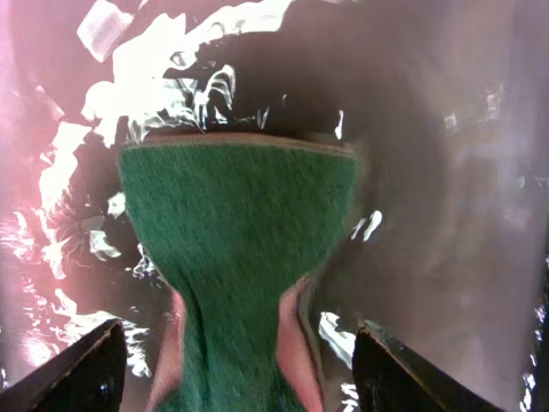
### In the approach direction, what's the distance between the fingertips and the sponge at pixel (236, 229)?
0.005 m.

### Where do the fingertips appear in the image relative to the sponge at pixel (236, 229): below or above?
Below.

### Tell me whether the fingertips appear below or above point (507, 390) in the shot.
Above.

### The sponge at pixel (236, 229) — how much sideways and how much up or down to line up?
Left: 0.000 m, up: 0.029 m.

